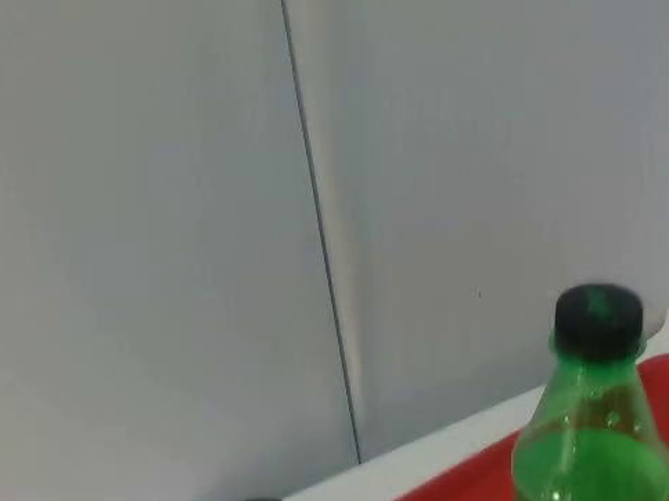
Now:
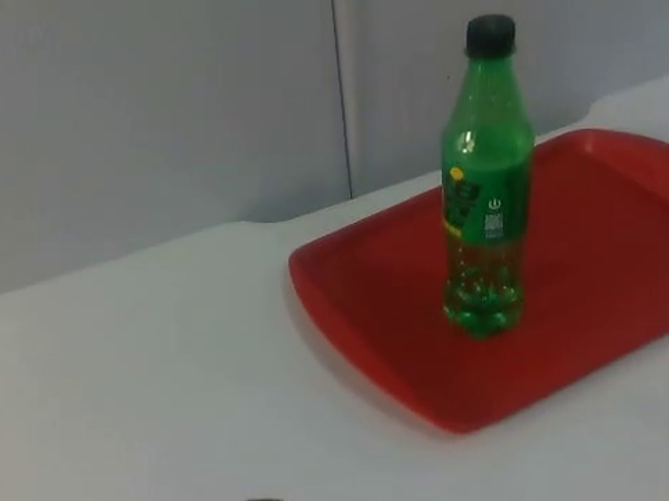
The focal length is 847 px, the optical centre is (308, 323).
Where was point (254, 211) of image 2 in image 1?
[224, 490]
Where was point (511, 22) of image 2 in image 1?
[633, 300]
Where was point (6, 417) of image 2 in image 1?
out of view
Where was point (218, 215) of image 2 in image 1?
out of view
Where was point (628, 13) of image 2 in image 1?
out of view
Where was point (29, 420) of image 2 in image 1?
out of view
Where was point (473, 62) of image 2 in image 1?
[565, 363]
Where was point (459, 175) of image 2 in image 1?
out of view
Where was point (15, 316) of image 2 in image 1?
out of view
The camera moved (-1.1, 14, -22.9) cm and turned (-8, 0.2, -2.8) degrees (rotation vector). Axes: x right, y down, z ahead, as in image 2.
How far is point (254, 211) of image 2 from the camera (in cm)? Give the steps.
Same point in image 1: (224, 490)
Lens distortion: small
Without the rotation = (224, 490) rotated by (8, -0.2, 2.8) degrees = (217, 365)
Parallax in y = 365 - 211 = 154 px
Pixels from centre = 365 - 323 = 42 px
Depth = (focal length · move down - pixels from centre · move ahead) / parallax = (847 · 14 - 42 · (-22.9)) / 154 = (11858 - (-961.8)) / 154 = 12819.8 / 154 = 83.2 cm
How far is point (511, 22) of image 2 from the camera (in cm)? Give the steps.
Same point in image 1: (633, 300)
Lens distortion: small
Without the rotation = (633, 300) rotated by (8, -0.2, 2.8) degrees = (637, 197)
Parallax in y = 197 - 22 = 175 px
Pixels from centre = 197 - 323 = -126 px
Depth = (focal length · move down - pixels from centre · move ahead) / parallax = (847 · 14 - (-126) · (-22.9)) / 175 = (11858 - 2885.4) / 175 = 8972.6 / 175 = 51.3 cm
